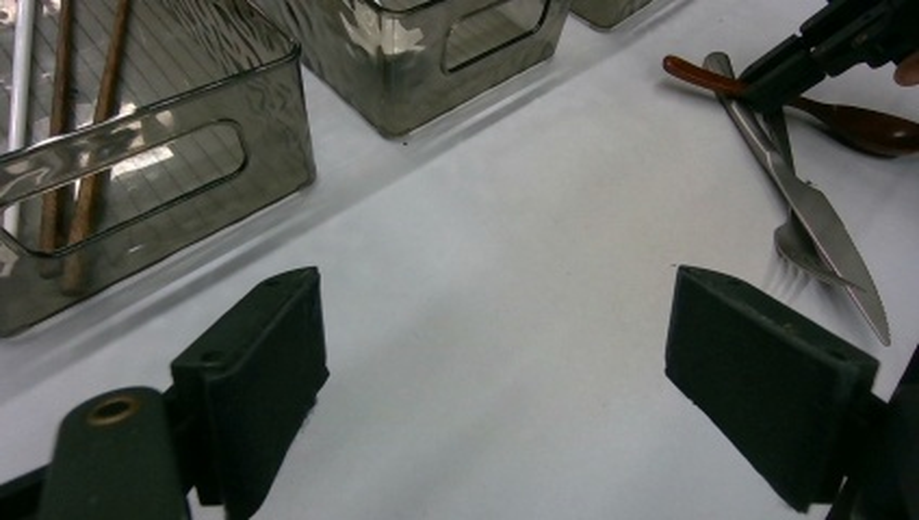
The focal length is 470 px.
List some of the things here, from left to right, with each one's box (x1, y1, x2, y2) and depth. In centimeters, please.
1. clear gray plastic bin: [0, 0, 314, 336]; 25.3 cm
2. brown wooden chopstick: [39, 0, 74, 277]; 21.1 cm
3. brown wooden chopstick: [61, 0, 130, 295]; 18.6 cm
4. clear gray plastic bin: [258, 0, 570, 136]; 22.8 cm
5. silver metal knife: [704, 52, 891, 344]; 25.4 cm
6. silver metal fork: [717, 63, 858, 288]; 26.2 cm

